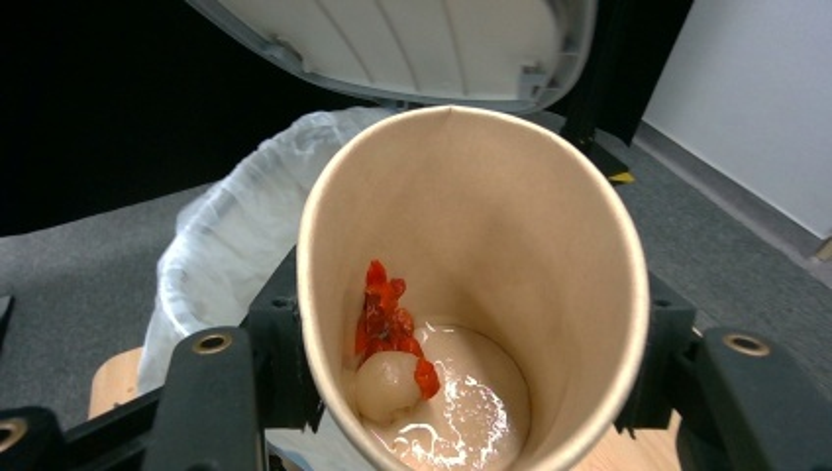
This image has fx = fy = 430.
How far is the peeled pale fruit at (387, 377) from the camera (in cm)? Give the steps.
Physical size ≈ 1.7 cm
Edge pixels: (387, 352), (387, 424)
Size in pixels = 424 - 352 = 72 px
Distance from the camera = focal length * physical size / size in pixels = 430 * 1.7 / 72 = 10.2 cm
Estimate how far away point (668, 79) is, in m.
1.490
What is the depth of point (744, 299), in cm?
116.8
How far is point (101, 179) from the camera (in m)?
0.968
